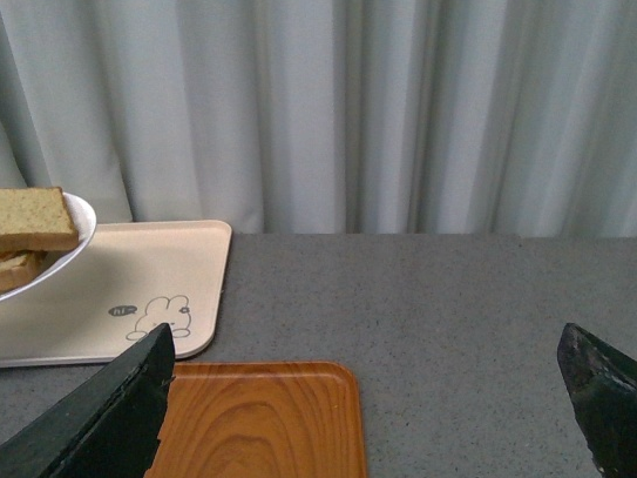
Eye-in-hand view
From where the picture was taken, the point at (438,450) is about 0.388 m away.
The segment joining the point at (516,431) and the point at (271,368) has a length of 0.226 m.
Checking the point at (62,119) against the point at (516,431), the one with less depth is the point at (516,431).
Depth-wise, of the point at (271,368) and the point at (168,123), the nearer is the point at (271,368).
